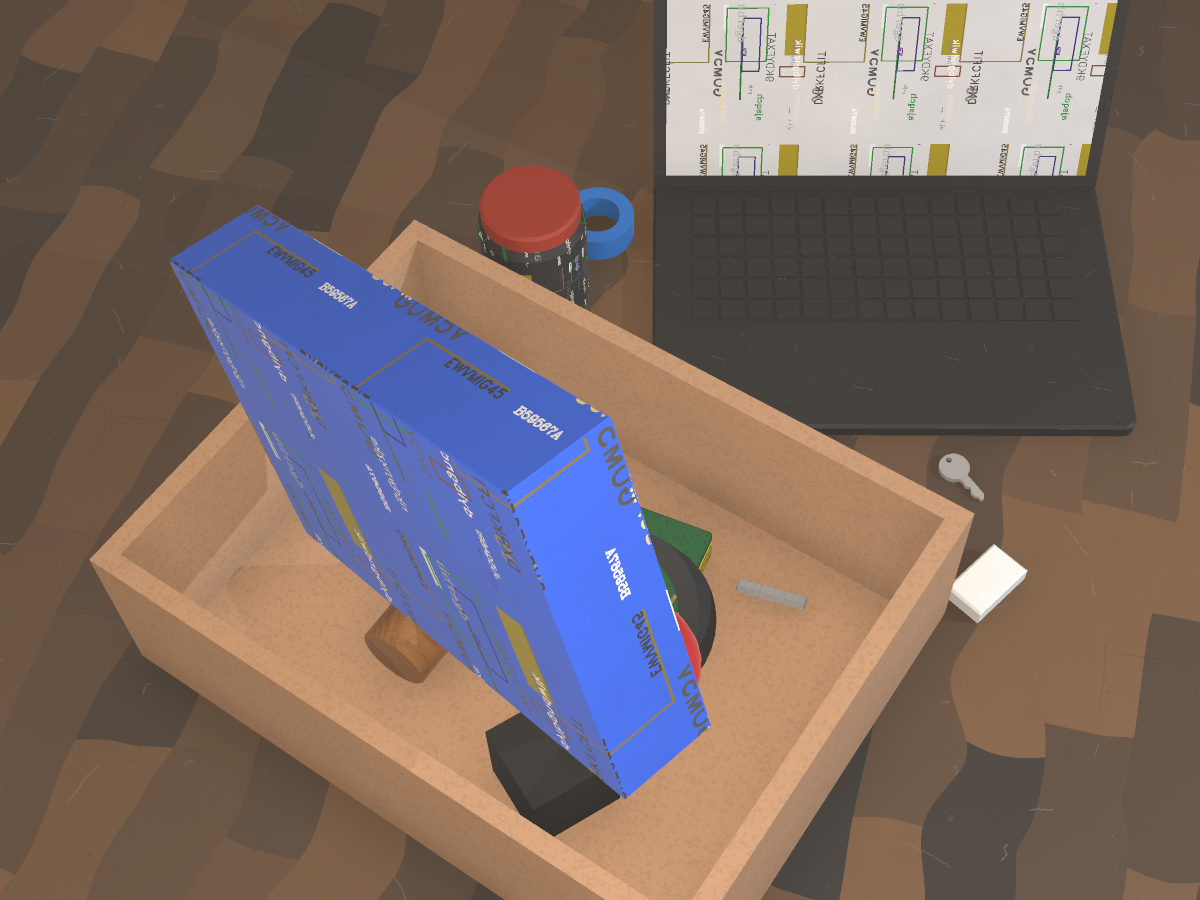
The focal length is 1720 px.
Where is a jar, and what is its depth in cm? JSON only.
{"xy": [537, 229], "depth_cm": 112.0}
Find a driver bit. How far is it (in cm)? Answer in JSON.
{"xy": [771, 594], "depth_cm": 106.9}
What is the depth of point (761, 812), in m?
0.877
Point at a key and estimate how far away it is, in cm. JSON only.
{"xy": [959, 473], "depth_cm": 112.3}
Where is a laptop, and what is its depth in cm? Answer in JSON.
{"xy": [891, 211], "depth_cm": 123.5}
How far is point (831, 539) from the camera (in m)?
1.061
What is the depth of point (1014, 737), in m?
1.025
